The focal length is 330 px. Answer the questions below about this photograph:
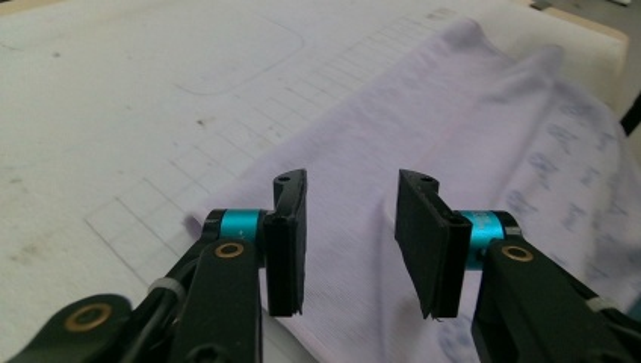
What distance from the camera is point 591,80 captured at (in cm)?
35.4

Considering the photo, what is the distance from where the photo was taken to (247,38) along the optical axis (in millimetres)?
327

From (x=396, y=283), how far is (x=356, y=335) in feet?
0.121

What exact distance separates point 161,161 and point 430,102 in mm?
226

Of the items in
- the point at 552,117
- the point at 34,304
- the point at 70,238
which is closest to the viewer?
the point at 34,304

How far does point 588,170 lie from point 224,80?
307 mm

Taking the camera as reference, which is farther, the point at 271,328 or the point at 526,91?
the point at 526,91

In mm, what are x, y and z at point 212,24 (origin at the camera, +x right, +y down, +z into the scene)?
(-112, -162, 338)

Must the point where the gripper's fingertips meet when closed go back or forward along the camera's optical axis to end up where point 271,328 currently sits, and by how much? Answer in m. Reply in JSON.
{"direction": "forward", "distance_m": 0.044}

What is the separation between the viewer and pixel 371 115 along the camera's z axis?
27.0cm

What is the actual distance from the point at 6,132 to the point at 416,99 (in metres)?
0.307

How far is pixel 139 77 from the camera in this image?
10.57 inches

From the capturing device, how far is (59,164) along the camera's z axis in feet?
0.673

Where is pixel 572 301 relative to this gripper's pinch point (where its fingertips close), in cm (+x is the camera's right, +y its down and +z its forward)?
(3.4, 1.3, -5.8)

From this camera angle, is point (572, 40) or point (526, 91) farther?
point (572, 40)

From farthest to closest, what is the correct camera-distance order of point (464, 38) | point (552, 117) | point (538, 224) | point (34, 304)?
1. point (464, 38)
2. point (552, 117)
3. point (538, 224)
4. point (34, 304)

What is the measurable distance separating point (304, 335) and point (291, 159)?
0.373ft

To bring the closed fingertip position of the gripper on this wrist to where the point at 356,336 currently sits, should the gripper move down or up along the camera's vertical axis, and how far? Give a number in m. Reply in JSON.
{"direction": "down", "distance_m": 0.068}

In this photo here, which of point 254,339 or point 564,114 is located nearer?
point 254,339

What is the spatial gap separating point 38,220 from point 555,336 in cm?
23.1

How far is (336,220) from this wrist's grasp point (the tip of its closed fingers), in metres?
0.089

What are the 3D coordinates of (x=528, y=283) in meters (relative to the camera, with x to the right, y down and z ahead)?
(0.038, 0.019, 0.060)

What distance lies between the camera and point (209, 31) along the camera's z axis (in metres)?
0.329

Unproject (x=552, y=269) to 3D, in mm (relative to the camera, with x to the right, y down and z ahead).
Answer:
(45, 17, 63)

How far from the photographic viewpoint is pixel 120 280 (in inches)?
6.45

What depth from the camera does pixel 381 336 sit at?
6.33 inches

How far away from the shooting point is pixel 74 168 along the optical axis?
0.670ft
